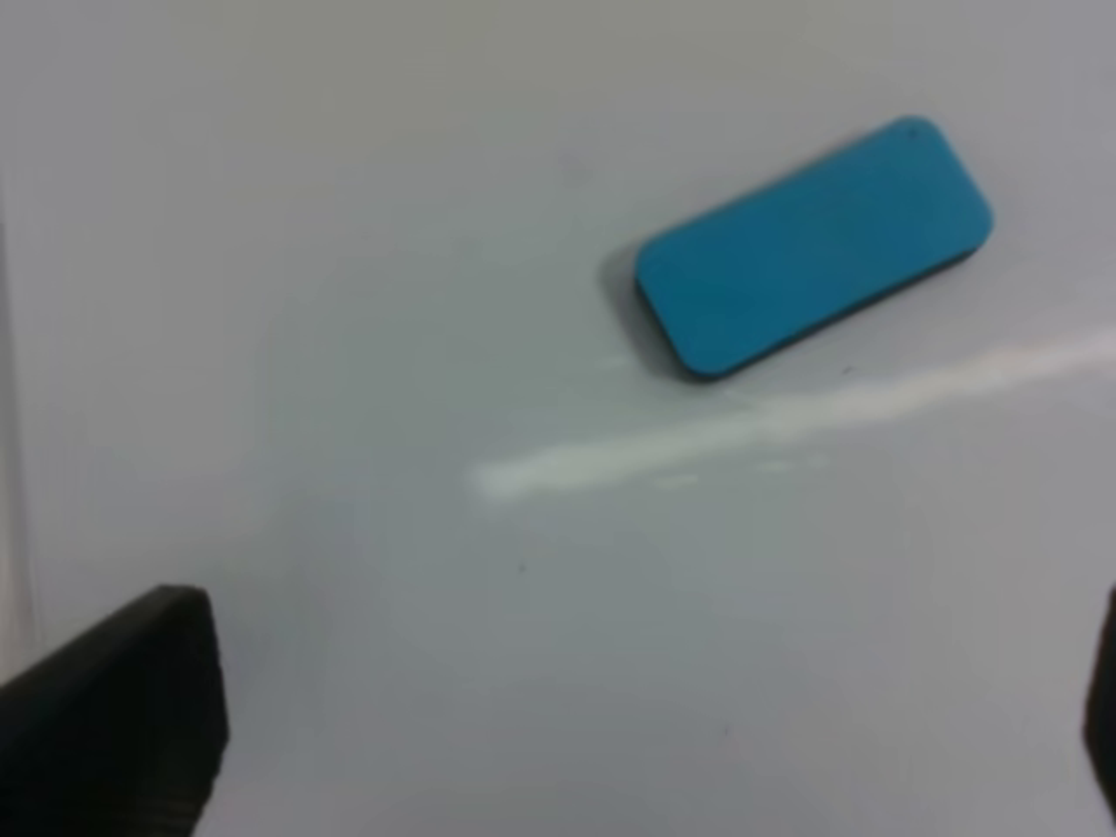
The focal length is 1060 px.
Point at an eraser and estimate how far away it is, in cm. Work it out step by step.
Location: (813, 244)
Endpoints: (656, 323), (964, 170)
Apparent size = sqrt((964 - 656)^2 + (323 - 170)^2) = 344 px
Real size: about 11.3 cm
Depth = focal length * real size / apparent size = 1060 * 11.3 / 344 = 34.8 cm
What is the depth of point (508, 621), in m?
0.329
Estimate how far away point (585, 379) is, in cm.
34.9
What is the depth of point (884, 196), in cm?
34.7
